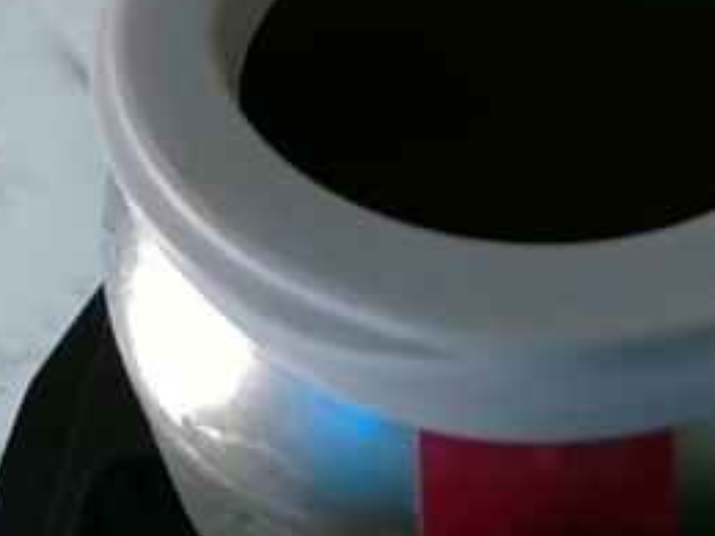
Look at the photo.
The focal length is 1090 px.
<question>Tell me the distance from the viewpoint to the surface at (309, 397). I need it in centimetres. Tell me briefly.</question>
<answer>The camera sees the surface at (309, 397) at a depth of 6.6 centimetres.</answer>
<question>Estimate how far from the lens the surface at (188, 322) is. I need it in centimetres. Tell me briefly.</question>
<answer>Relative to the camera, the surface at (188, 322) sits at a depth of 7.1 centimetres.</answer>
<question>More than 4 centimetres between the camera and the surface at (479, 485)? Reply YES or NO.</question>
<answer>YES</answer>
